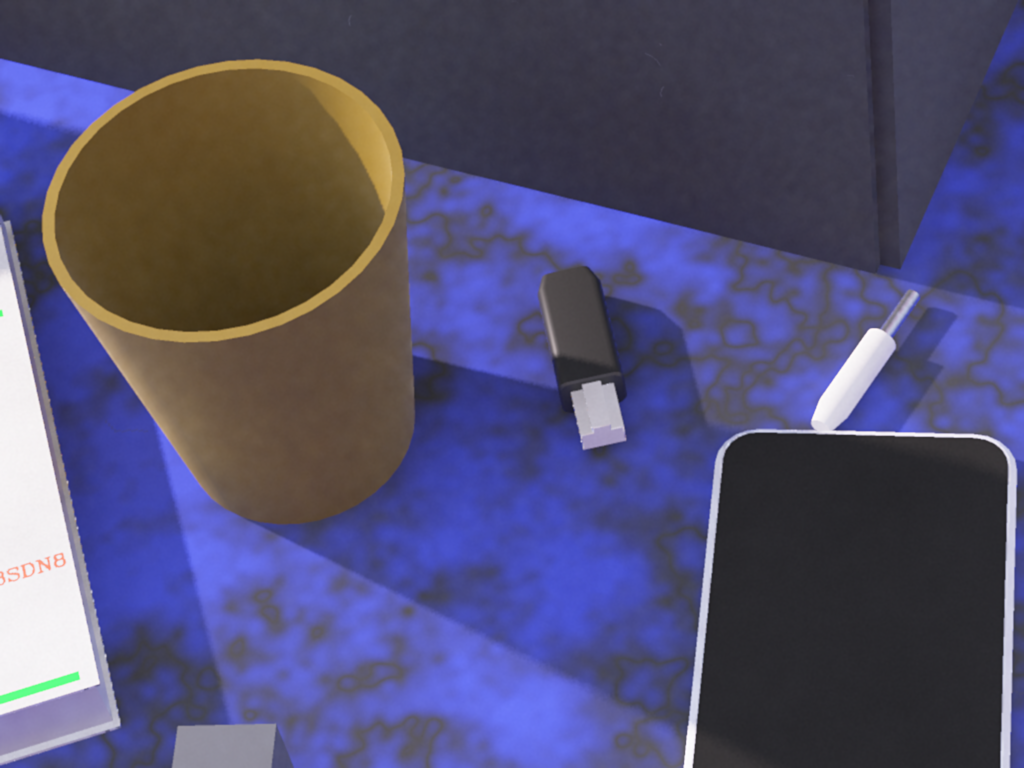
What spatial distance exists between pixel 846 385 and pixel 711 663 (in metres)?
0.091

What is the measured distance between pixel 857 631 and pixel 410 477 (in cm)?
13.1

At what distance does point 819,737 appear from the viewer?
2.182 feet

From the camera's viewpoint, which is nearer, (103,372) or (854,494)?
(854,494)

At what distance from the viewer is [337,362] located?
2.212ft

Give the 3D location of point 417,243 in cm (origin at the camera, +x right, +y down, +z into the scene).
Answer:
(-2.7, -4.0, 78.6)

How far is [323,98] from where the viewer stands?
0.697m

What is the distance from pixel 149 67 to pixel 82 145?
137mm

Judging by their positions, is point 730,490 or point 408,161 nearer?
point 730,490

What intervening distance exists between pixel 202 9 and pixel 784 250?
0.180m

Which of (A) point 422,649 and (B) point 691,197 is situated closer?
(A) point 422,649

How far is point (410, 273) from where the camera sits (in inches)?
30.71

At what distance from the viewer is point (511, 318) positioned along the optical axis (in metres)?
0.765

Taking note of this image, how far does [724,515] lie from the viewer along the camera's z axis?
0.707 meters

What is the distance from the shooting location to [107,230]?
70.6cm

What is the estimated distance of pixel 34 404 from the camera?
741mm

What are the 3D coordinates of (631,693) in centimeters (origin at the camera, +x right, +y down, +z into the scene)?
(3.0, 7.7, 68.9)

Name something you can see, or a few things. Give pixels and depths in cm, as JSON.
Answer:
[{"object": "cup", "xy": [244, 245], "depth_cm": 74.1}]
